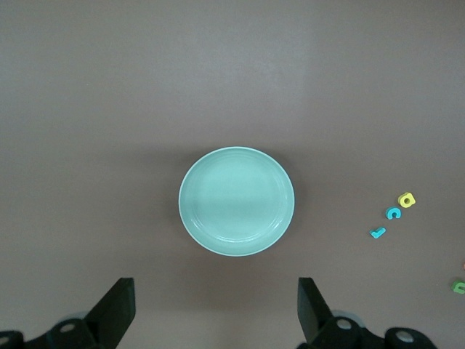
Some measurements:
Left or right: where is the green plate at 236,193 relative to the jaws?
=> Hmm, right.
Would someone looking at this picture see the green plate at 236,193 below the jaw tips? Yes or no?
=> No.
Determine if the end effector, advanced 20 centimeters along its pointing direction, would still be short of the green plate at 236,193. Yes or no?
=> Yes
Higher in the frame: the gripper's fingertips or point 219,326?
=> The gripper's fingertips are higher in the frame.
